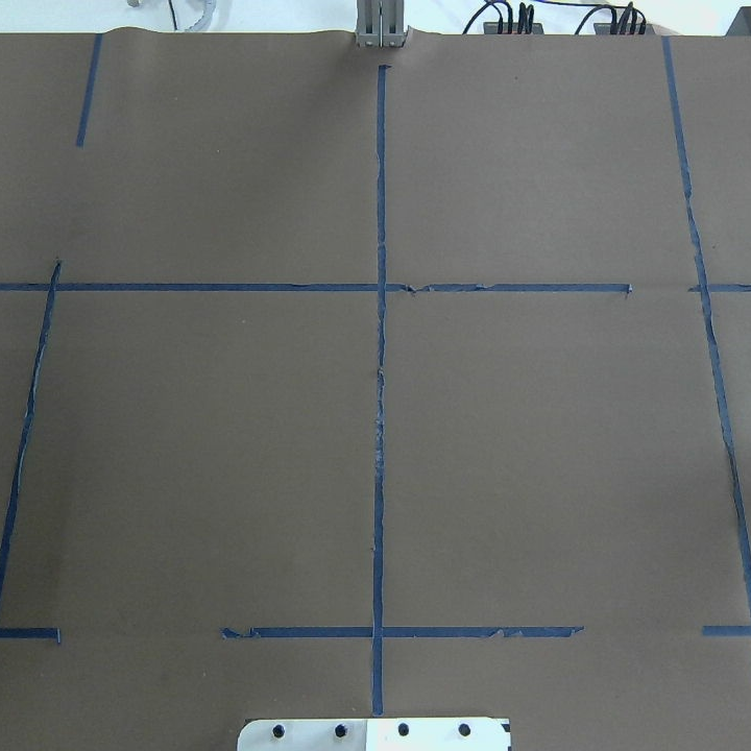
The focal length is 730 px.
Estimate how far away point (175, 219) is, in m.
0.93
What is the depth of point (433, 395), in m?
0.85
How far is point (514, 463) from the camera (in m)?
0.82
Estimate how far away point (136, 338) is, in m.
0.87
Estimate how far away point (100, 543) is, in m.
0.79
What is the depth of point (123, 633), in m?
0.76
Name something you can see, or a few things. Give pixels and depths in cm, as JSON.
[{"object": "aluminium frame post", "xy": [379, 23], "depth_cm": 99.2}]
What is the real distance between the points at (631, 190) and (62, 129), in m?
0.76
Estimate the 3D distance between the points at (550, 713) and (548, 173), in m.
0.65
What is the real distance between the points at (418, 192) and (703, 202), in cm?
36.8
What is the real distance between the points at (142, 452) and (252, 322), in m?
0.20
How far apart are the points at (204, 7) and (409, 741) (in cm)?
111.7
